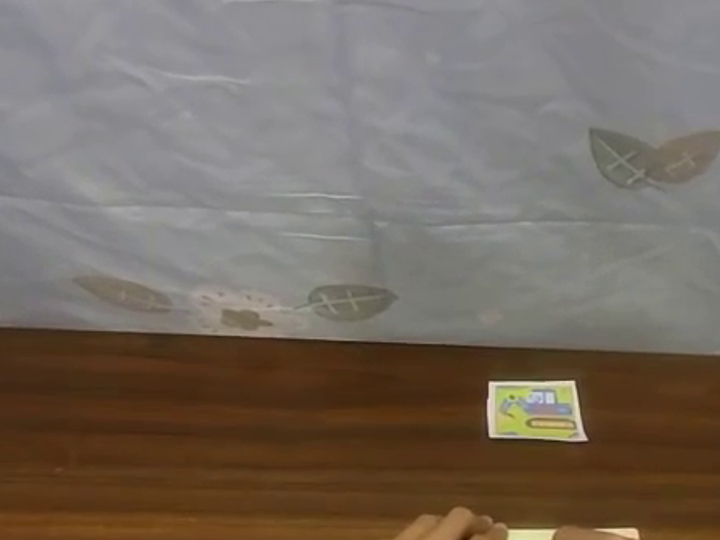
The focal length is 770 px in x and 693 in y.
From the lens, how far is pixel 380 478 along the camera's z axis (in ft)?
1.83

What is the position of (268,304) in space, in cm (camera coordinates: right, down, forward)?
(-6.9, 3.1, 65.4)

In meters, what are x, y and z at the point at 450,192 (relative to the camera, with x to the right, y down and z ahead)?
(0.061, -0.058, 0.538)

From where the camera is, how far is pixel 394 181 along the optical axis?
53.4 cm

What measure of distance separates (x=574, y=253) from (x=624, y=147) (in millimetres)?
107

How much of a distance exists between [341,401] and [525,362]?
15.5cm

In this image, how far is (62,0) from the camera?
1.595 ft

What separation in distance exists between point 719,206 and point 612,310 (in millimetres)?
136

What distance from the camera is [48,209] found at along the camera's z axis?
60.0cm

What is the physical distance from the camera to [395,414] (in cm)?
60.8

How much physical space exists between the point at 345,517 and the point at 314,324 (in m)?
0.19

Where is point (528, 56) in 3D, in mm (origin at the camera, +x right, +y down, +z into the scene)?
(98, -140, 465)

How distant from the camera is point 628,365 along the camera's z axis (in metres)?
0.64

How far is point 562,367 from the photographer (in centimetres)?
64.3

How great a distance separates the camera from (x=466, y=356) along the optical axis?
661 mm

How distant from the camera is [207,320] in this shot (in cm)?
68.4
